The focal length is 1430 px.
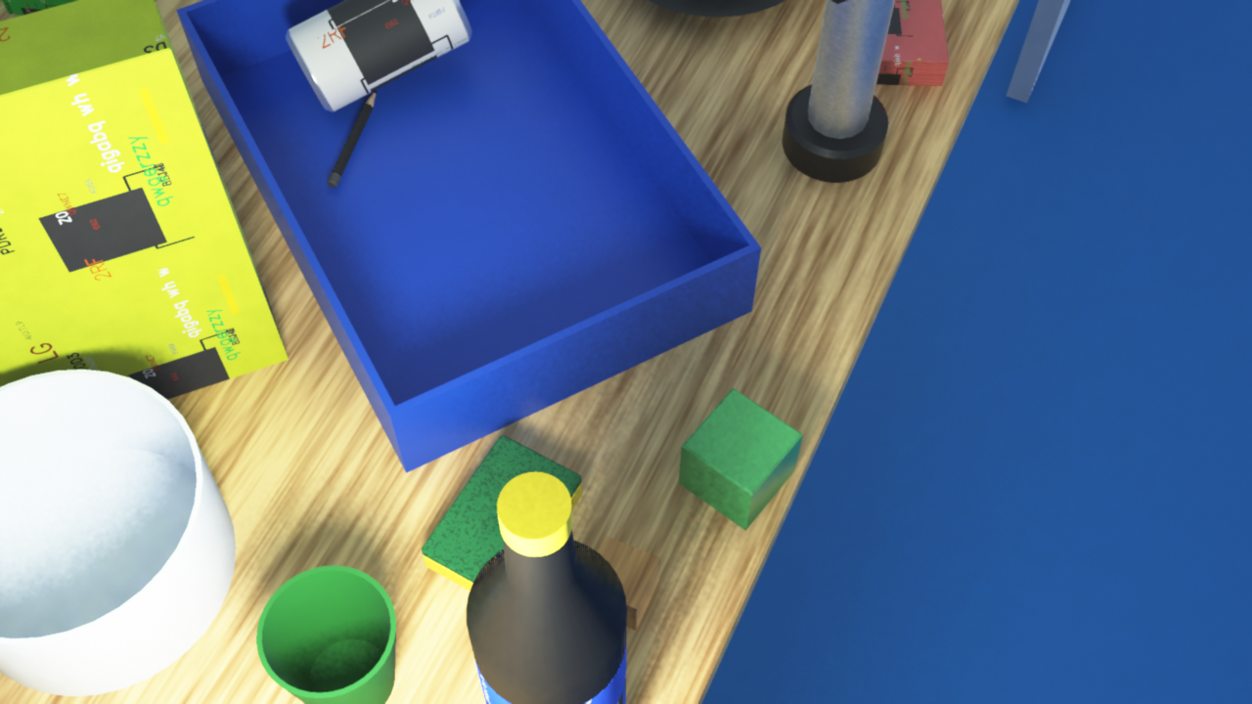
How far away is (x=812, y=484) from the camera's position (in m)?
1.828

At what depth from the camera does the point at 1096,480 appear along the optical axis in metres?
1.832

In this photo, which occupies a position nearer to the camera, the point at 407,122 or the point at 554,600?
the point at 554,600

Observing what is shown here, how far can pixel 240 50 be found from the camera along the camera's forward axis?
1.080 m

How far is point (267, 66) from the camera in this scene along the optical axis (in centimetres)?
109.7

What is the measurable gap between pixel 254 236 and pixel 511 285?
7.45 inches

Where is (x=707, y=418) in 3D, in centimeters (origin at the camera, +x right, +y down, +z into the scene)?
(5.0, 4.1, 88.0)

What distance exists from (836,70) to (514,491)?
19.45 inches

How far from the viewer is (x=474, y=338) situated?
96.9cm

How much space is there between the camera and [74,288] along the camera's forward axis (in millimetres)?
823

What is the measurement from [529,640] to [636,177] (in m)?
0.481

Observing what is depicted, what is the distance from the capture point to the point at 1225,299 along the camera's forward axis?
6.492 feet

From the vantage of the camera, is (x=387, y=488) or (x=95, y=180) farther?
(x=387, y=488)

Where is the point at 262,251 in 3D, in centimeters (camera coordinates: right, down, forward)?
(-25.6, -7.1, 100.9)

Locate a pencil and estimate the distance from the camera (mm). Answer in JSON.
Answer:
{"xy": [351, 142], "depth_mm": 1048}

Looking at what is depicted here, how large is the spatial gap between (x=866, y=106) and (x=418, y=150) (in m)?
0.327

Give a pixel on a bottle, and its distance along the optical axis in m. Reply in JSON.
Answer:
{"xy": [547, 606], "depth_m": 0.625}

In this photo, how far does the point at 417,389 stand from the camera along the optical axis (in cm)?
94.8

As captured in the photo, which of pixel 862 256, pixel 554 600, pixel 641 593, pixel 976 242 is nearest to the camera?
pixel 554 600
